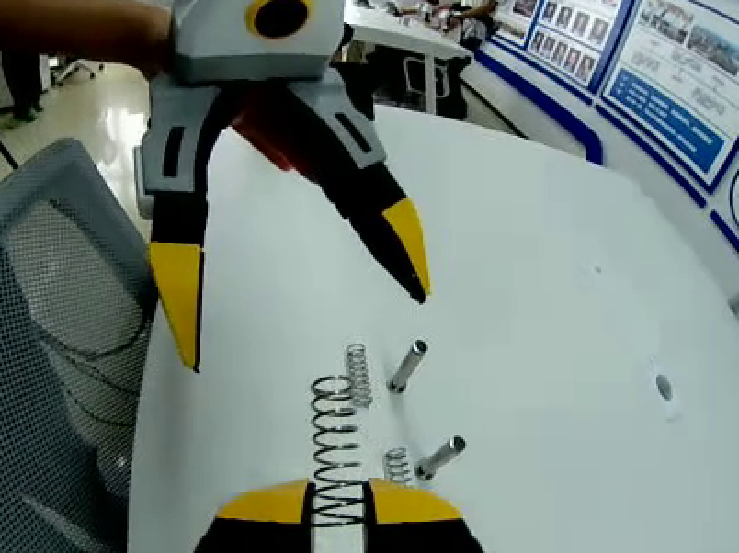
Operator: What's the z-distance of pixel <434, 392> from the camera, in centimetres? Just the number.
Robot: 31.9
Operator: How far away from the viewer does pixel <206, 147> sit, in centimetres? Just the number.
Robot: 15.7
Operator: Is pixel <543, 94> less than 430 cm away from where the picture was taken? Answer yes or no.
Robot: yes
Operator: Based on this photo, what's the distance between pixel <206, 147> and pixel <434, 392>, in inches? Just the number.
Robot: 10.2
